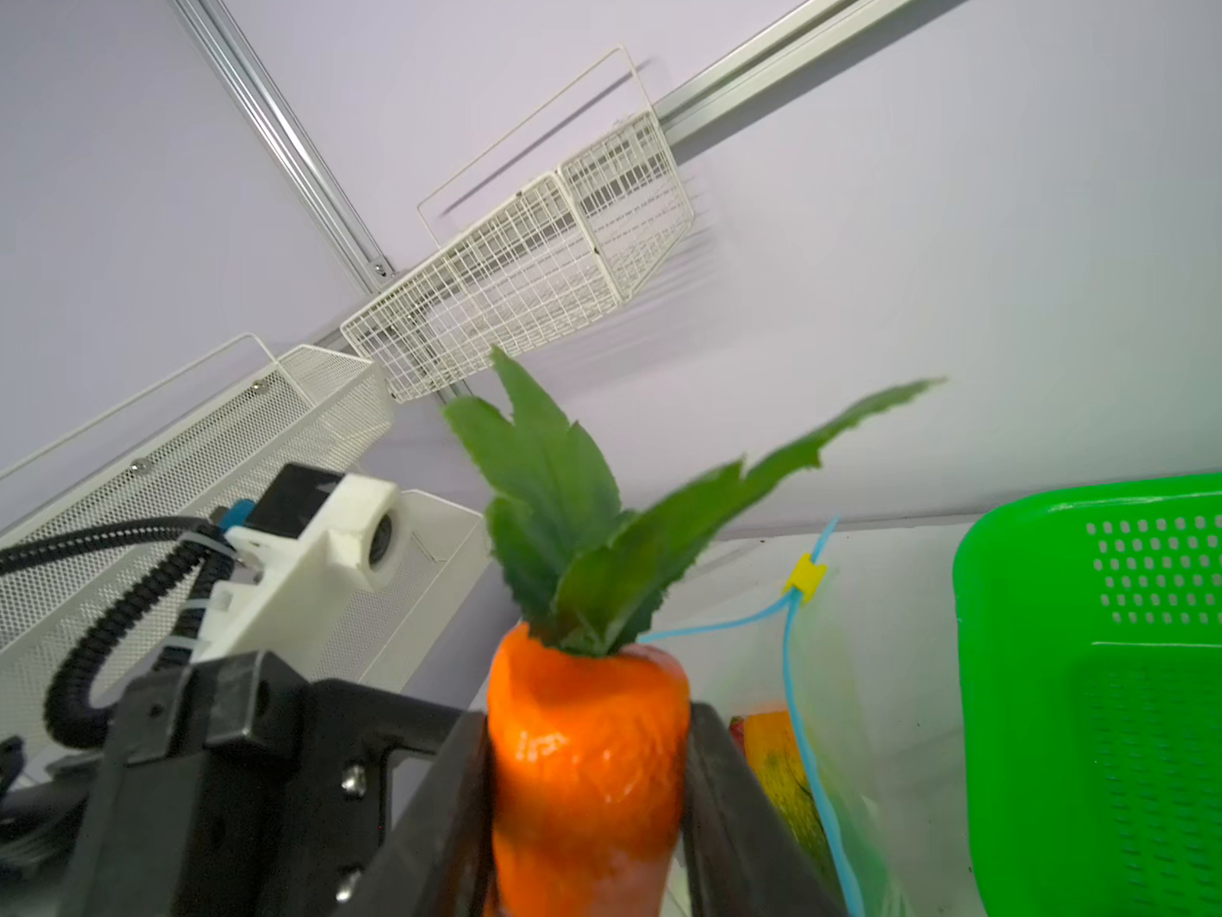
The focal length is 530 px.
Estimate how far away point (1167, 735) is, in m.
0.287
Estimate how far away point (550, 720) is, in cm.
7.6
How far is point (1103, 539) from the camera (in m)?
0.314
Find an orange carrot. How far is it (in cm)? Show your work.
Location: (588, 719)
Edge pixels: (494, 770), (683, 770)
Size in the image = 683 - 494 = 189 px
True size: about 2.8 cm
Depth = focal length * true size / size in the image = 530 * 2.8 / 189 = 7.9 cm
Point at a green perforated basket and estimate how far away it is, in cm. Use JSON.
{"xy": [1150, 602], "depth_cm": 31.5}
